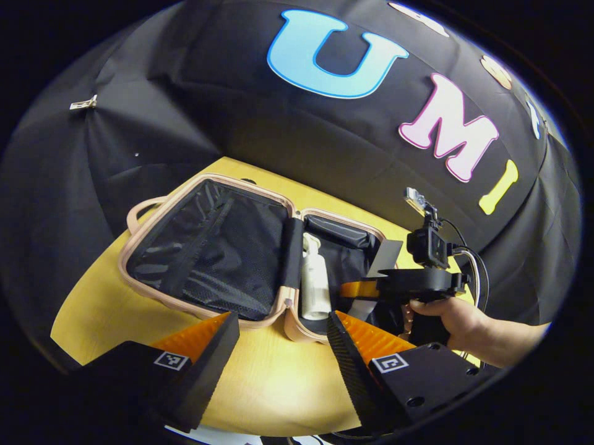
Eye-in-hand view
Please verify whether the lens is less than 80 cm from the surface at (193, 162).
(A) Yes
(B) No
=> A
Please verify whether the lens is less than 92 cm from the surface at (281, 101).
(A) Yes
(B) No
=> A
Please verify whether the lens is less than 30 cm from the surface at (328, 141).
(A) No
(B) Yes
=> A
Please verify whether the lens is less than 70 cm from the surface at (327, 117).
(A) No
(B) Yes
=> B
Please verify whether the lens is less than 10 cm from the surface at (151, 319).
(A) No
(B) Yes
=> A
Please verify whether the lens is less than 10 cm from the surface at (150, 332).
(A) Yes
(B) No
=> B
